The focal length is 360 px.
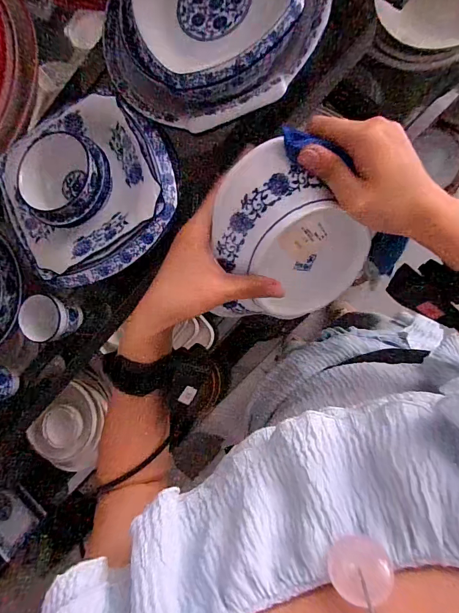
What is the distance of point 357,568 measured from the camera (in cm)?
16.9

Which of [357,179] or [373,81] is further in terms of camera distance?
[373,81]

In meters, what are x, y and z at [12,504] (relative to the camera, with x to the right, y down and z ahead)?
(-0.602, 0.550, 0.995)

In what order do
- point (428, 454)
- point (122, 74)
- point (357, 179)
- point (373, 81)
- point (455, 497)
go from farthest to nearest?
point (373, 81) → point (122, 74) → point (357, 179) → point (428, 454) → point (455, 497)

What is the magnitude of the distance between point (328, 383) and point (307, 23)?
422 millimetres

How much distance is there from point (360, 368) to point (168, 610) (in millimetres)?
283

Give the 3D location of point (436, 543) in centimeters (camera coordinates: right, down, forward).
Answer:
(9.7, 11.1, 16.8)

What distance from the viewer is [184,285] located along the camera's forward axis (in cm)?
29.4

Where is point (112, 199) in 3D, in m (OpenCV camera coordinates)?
(-0.152, -0.139, 0.469)

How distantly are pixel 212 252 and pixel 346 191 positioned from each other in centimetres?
11.0

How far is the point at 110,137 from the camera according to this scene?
1.547 feet

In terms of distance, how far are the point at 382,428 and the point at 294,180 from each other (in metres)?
0.180

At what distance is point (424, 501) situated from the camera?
0.587 feet

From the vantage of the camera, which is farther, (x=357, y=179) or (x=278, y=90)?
(x=278, y=90)

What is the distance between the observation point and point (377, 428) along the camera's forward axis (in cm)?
23.1

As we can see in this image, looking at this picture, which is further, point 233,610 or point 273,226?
point 273,226

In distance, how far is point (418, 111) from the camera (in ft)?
2.572

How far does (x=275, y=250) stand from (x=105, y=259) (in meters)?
0.267

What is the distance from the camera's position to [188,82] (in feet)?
1.377

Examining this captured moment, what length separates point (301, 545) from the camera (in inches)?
7.65

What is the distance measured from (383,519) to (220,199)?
22.7cm

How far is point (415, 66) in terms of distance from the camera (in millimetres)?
736

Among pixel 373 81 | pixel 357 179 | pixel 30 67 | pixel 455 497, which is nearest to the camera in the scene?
pixel 455 497
